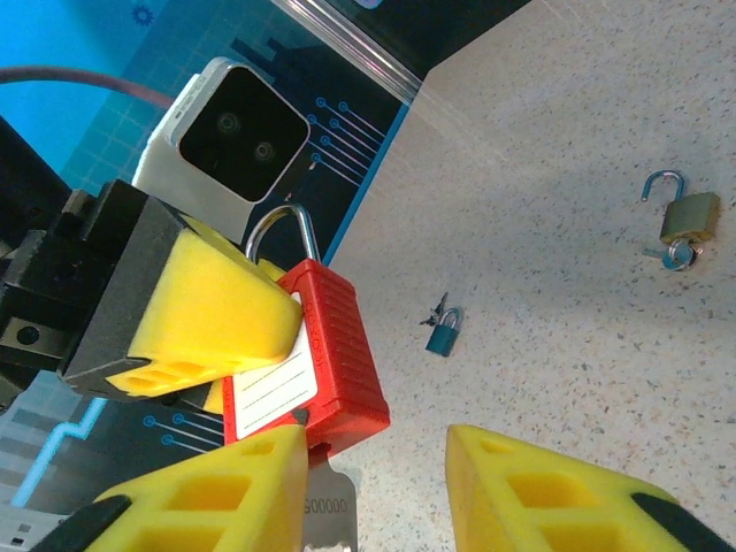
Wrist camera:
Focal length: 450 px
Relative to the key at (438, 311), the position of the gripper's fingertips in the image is lower.
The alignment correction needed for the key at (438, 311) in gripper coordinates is 6.0 cm right and 13.5 cm down.
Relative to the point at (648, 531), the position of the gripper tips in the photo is higher.
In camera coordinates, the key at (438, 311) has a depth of 41.2 cm.
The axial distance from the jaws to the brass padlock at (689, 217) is 16.1 cm.
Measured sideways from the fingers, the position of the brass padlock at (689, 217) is 16.9 cm right.
